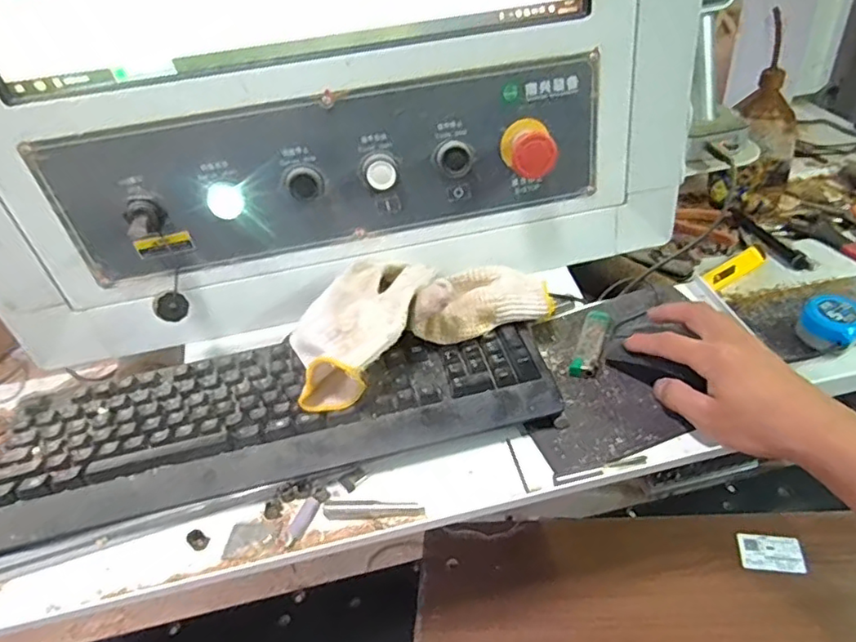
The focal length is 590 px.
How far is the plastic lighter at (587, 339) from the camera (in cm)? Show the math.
Edge pixels: (602, 310), (580, 378)
Physical size ≈ 6.6 cm
Size in the image = √((602 − 580)² + (378 − 310)²) = 71 px
Distance from the camera = focal length × physical size ÷ size in the image = 590 × 6.6 ÷ 71 = 54.8 cm
